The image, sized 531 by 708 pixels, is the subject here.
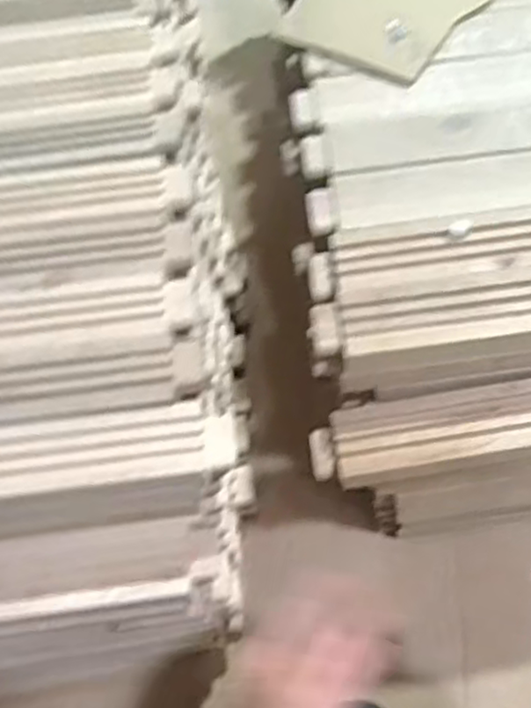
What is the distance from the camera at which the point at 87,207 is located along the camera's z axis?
597 mm

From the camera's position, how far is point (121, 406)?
481mm

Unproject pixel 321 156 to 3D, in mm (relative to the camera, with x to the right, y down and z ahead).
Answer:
(48, -151, 575)

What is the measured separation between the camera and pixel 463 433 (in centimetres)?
48.4

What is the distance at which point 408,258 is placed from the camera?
0.511 metres

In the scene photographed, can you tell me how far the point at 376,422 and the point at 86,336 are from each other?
21.7 cm

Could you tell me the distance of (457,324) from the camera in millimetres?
477

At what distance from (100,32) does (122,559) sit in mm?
465

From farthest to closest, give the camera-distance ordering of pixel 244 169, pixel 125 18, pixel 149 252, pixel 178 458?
pixel 244 169 > pixel 125 18 > pixel 149 252 > pixel 178 458

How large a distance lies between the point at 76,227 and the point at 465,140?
313mm

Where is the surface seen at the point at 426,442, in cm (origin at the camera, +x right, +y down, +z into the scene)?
(12.0, 6.6, 48.8)

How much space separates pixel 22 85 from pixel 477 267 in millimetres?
425

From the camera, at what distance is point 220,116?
0.955m

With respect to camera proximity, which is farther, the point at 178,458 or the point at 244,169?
the point at 244,169

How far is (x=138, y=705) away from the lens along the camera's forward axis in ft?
1.965

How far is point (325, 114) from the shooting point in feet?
1.961

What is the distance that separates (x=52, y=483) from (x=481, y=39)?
50.4cm

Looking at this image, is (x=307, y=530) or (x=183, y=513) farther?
(x=307, y=530)

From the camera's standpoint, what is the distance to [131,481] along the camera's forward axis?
458mm

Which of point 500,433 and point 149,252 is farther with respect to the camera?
point 149,252

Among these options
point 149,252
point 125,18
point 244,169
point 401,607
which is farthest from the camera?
point 244,169

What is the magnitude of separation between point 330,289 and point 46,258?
8.70 inches

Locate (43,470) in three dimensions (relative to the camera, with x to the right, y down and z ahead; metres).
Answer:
(-0.144, 0.080, 0.466)
